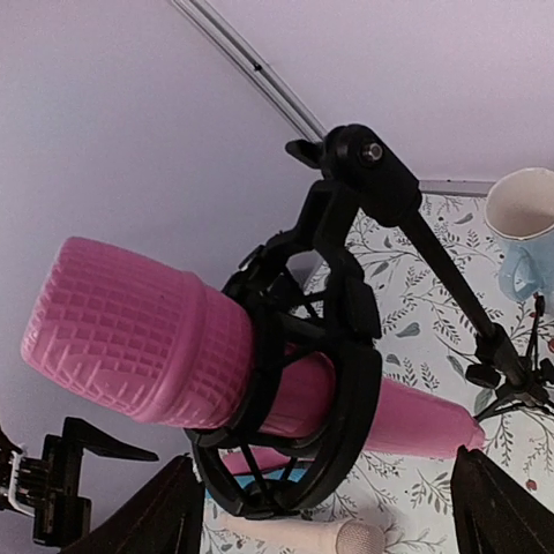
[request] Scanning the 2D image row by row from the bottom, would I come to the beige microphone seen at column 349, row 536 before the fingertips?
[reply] Yes.
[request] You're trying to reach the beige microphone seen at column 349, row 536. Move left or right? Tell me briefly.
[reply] Measured against the claw, the beige microphone lies right.
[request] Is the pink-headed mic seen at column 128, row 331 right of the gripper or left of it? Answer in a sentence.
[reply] To reach the pink-headed mic seen at column 128, row 331, the hand has to go left.
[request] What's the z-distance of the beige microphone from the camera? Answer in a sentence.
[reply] The beige microphone appears at a camera distance of 303 mm.
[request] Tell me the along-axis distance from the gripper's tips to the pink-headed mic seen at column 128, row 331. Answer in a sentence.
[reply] Only counting the approach direction, the pink-headed mic seen at column 128, row 331 is forward of the fingertip plane by 8 mm.
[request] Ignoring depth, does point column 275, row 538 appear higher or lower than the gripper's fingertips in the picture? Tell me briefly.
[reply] In the picture, point column 275, row 538 appears lower than the gripper's fingertips.
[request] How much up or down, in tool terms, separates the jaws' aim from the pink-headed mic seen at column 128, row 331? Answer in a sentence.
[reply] From the hand camera's perspective, the pink-headed mic seen at column 128, row 331 is offset from the gripper centerline by 40 mm up.
